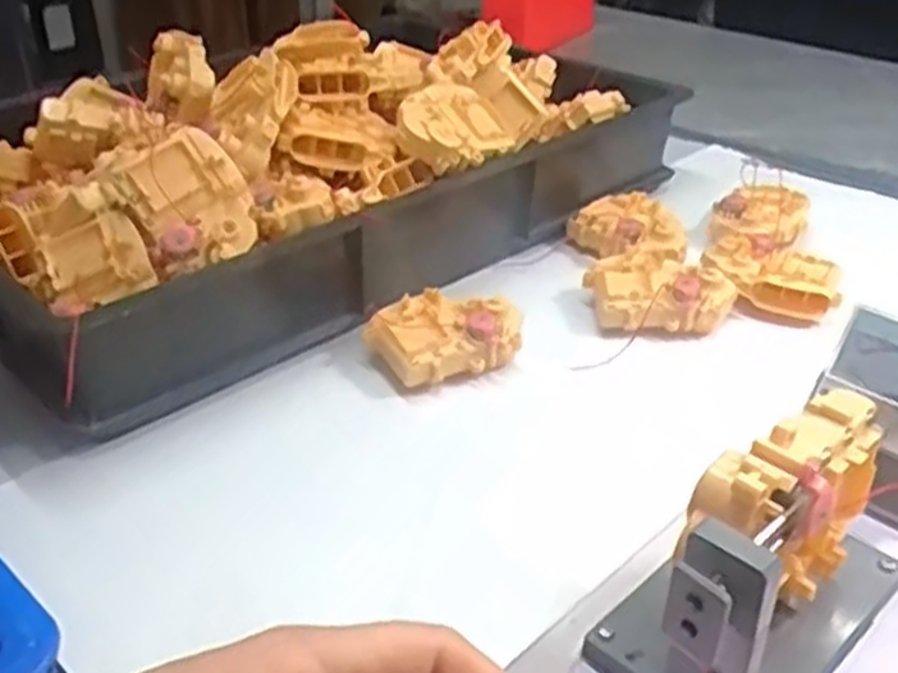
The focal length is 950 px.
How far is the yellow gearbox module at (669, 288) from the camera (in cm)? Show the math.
Edge pixels: (583, 286), (737, 292)
Physical span ≈ 11.1 cm
Span in the image = √((737 − 583)² + (292 − 286)²) = 154 px
Distance from the camera = focal length × physical span ÷ span in the image = 950 × 11.1 ÷ 154 = 68.5 cm
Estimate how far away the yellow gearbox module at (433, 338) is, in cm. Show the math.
Edge pixels: (368, 349), (521, 314)
Physical span ≈ 10.4 cm
Span in the image = √((521 − 368)² + (349 − 314)²) = 157 px
Distance from the camera = focal length × physical span ÷ span in the image = 950 × 10.4 ÷ 157 = 62.9 cm
